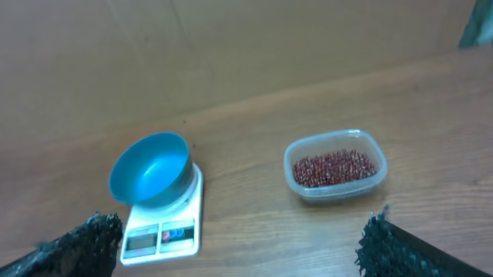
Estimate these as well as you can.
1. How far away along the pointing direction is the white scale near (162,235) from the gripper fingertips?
27.4 cm.
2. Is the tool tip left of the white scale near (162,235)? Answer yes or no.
No.
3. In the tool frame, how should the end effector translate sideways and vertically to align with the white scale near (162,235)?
15.6 cm left and 29.0 cm down.
